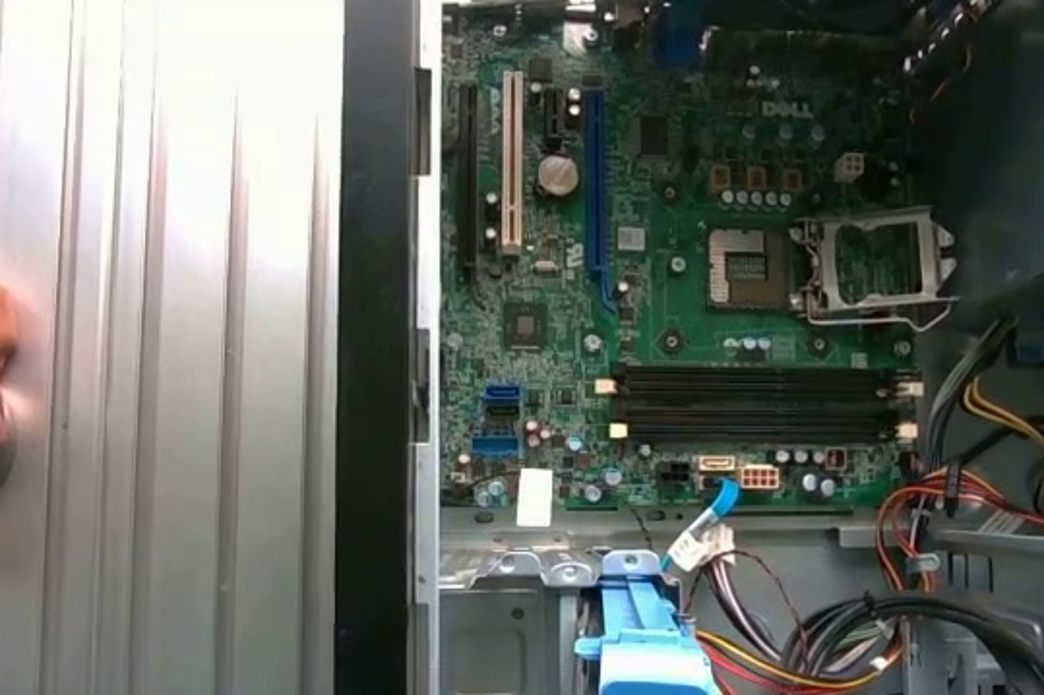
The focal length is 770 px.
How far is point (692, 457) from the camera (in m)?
0.372
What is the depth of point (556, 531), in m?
0.369
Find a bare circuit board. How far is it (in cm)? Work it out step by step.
Location: (640, 351)
Edges: (680, 503), (685, 75)
Apparent size = √((685 - 680)² + (503 - 75)²) = 428 px
Actual size ≈ 21.5 cm
Depth = focal length · actual size / apparent size = 770 · 21.5 / 428 = 38.7 cm
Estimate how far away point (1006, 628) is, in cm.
29.8
